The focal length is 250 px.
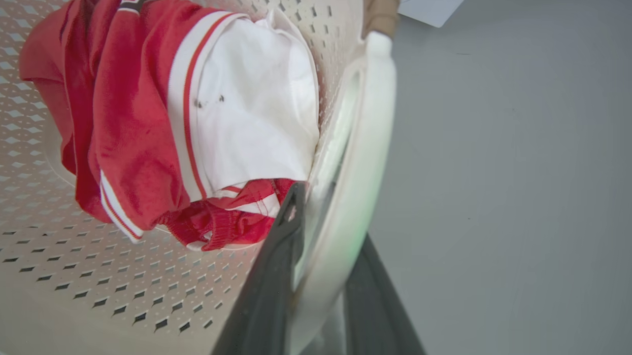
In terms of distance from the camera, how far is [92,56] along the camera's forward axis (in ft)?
0.610

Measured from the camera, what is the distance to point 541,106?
17.74 inches

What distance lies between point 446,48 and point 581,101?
0.278 meters

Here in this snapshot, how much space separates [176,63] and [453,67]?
0.460 metres

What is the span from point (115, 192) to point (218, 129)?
72 mm

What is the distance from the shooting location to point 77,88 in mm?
189

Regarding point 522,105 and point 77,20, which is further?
point 522,105

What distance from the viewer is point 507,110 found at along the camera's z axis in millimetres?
451

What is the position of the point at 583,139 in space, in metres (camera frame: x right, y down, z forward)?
(0.500, -0.072, 0.448)

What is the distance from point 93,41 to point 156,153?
11.9 centimetres

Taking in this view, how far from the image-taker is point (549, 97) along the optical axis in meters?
0.451

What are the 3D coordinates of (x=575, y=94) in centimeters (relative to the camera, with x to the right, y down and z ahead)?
(49.1, -15.8, 45.1)

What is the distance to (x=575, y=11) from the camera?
0.452 meters

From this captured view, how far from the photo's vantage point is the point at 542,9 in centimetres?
45.3

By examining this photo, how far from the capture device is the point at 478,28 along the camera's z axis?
45.5 centimetres

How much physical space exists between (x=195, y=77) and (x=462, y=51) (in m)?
0.483

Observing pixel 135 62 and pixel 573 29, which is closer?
pixel 135 62

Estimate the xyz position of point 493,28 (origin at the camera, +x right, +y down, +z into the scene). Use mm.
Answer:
(334, -281, 455)

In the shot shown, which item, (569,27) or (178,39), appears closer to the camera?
(178,39)

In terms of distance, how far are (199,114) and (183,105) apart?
12mm

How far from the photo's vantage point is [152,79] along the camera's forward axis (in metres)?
0.163
